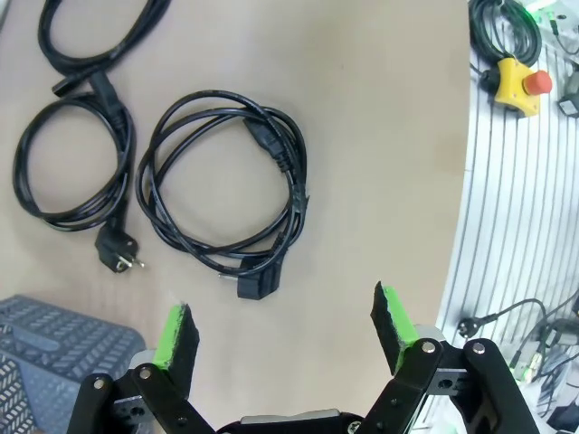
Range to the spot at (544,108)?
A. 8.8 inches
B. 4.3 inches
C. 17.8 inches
C

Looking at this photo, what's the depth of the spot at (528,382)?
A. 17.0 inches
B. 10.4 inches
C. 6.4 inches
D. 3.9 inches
A

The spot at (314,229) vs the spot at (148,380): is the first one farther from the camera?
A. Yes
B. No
A

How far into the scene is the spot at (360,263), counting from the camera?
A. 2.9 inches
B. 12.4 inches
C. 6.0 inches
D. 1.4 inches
B

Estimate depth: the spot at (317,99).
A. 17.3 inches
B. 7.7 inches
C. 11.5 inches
C

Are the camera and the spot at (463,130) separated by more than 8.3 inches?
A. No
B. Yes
B

